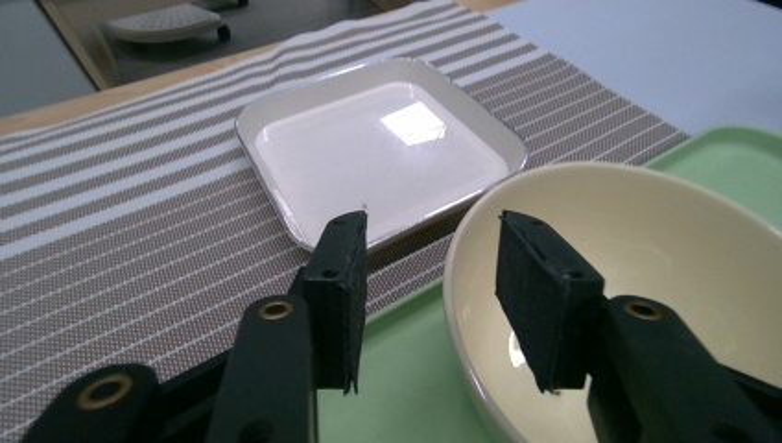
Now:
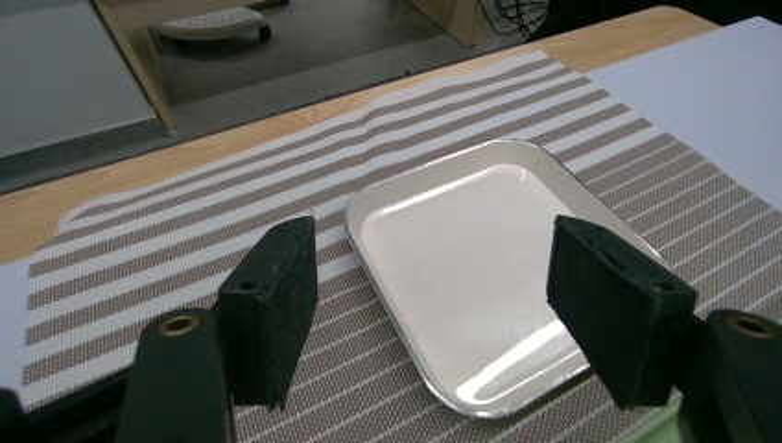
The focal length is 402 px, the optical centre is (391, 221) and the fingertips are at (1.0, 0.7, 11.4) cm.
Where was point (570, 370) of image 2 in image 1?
[425, 215]
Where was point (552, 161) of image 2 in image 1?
[441, 77]
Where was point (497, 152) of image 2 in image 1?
[388, 70]
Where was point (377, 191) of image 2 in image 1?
[268, 104]
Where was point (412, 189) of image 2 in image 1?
[304, 103]
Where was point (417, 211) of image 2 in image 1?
[309, 123]
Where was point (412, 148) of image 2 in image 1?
[314, 75]
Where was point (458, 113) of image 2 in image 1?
[361, 47]
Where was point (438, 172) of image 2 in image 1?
[329, 88]
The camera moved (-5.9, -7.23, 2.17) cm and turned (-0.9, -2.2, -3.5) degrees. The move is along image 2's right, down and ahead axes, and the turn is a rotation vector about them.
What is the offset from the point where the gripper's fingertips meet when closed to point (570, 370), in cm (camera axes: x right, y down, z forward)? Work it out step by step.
Match in image 1: (425, 215)
Lens distortion: small
Without the rotation = (425, 215) rotated by (0.9, 2.2, 3.5) degrees = (441, 211)
Shift in y = 211 - 370 = -159 px
Pixels from centre = 211 - 221 = -10 px
Depth = (focal length · move down - pixels from centre · move ahead) / shift = (402 · (-7.23) - (-10) · 2.17) / (-159) = (-2906.46 - (-21.7)) / (-159) = -2884.76 / (-159) = 18.1 cm
Right of the camera = (x - centre x) · depth / focal length = (570 - 391) · 18.1 / 402 = 8.1 cm
Down from the camera = (y - centre y) · depth / focal length = (370 - 221) · 18.1 / 402 = 6.7 cm
From the fingertips = (right, down, depth) - fingertips = (8.1, 6.7, 18.1) - (1.0, 0.7, 11.4) = (7.1, 6.0, 6.7) cm
Would closing now pinch that exact spot? no
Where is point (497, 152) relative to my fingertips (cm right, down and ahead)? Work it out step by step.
Match in image 1: (388, 70)
Lens distortion: small
Without the rotation = (388, 70) rotated by (0.9, 2.2, 3.5) degrees = (413, 63)
Shift in y = 63 - 152 = -89 px
Pixels from centre = 63 - 221 = -158 px
Depth = (focal length · move down - pixels from centre · move ahead) / shift = (402 · (-7.23) - (-158) · 2.17) / (-89) = (-2906.46 - (-342.86)) / (-89) = -2563.6 / (-89) = 28.8 cm
Right of the camera = (x - centre x) · depth / focal length = (497 - 391) · 28.8 / 402 = 7.6 cm
Down from the camera = (y - centre y) · depth / focal length = (152 - 221) · 28.8 / 402 = -4.9 cm
From the fingertips = (right, down, depth) - fingertips = (7.6, -4.9, 28.8) - (1.0, 0.7, 11.4) = (6.6, -5.6, 17.4) cm
Would closing now pinch that exact spot? no
